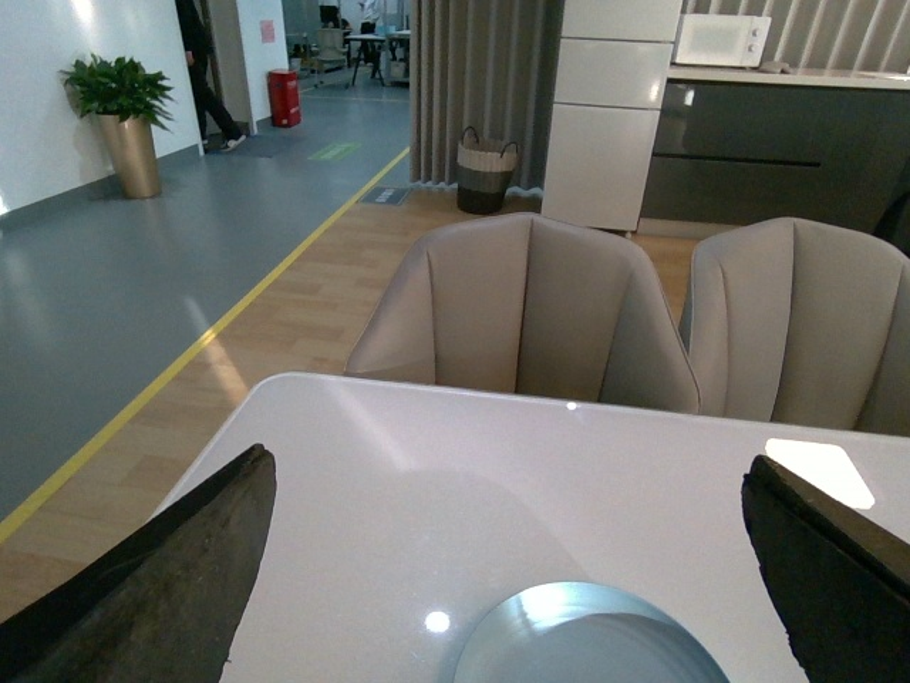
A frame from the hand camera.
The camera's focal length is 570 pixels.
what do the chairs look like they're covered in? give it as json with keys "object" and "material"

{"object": "chairs", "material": "leather or faux leather"}

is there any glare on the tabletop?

yes, a few bright reflections

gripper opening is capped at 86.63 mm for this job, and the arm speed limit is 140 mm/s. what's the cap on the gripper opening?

86.63 mm

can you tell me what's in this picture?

a gripper's two dark fingers reach over a glossy white table with a round shiny object on it, with padded beige chairs behind it and an office space with a plant, a basket and a microwave in the background.

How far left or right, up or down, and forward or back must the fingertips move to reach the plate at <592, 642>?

right 98 mm, down 345 mm, forward 187 mm

